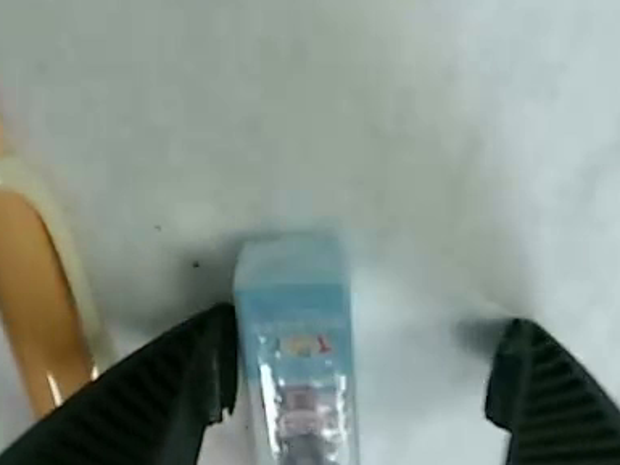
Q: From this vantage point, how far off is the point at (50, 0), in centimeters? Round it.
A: Depth: 11 cm.
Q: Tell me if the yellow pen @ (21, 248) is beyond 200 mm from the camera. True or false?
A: False.
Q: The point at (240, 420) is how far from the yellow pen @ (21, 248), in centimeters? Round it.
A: roughly 6 cm
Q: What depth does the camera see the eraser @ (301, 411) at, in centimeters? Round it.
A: Close to 13 cm.
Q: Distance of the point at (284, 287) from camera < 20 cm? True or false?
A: True.
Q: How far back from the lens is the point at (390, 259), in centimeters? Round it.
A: 14 cm.
